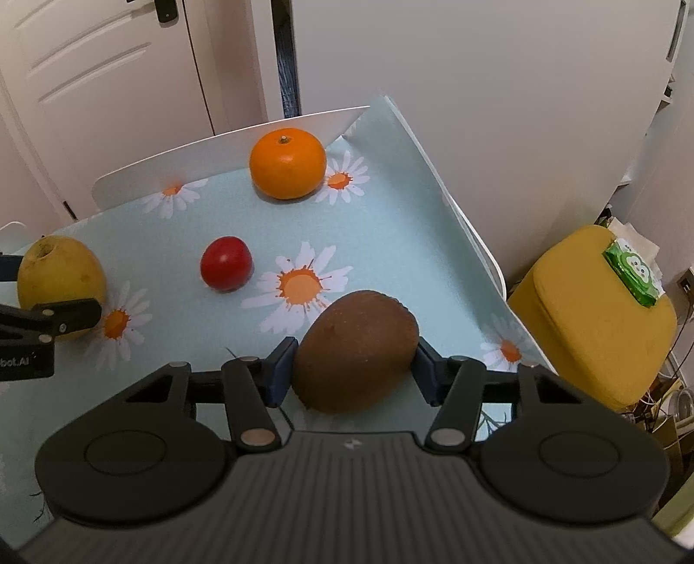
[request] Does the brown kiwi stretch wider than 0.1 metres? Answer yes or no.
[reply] no
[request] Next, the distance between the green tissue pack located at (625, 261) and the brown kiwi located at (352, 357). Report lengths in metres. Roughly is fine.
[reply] About 0.81 metres apart.
